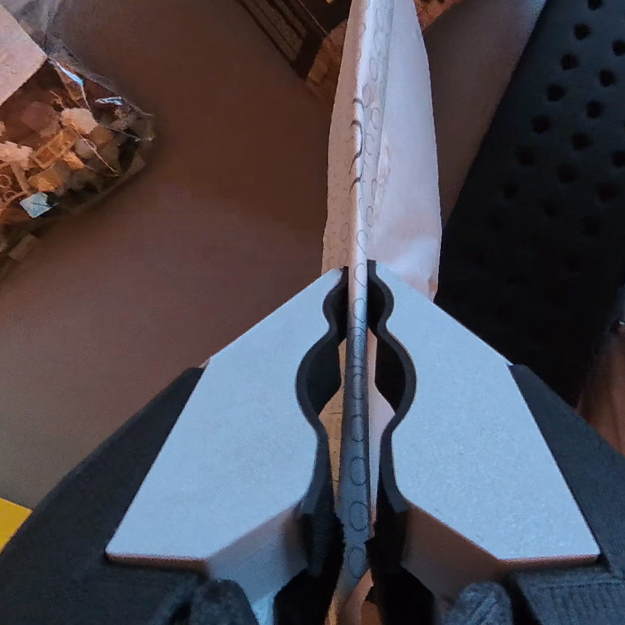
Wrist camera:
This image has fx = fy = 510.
Q1. Determine whether the white paper bag at pixel (x=381, y=102) is positioned at a distance of less than 10 in from the camera.
A1. yes

Q2. What's the depth of the surface at (x=271, y=554) in this frame?
A2. 2.7 in

Q3. what depth is the brown table at pixel (x=162, y=234) at
A3. 11.9 in

Q4. Quick check: how far is the brown table at pixel (x=162, y=234) from the white paper bag at pixel (x=381, y=102)?
A4. 7.2 in

Q5. Checking: how far is the surface at (x=46, y=6) from my camera right now?
A5. 11.4 in

Q6. I need to know: is the surface at (x=73, y=396) over 8 in from the camera?
A6. yes

Q7. Please report the distance between the lens and the surface at (x=141, y=123).
A7. 11.5 in

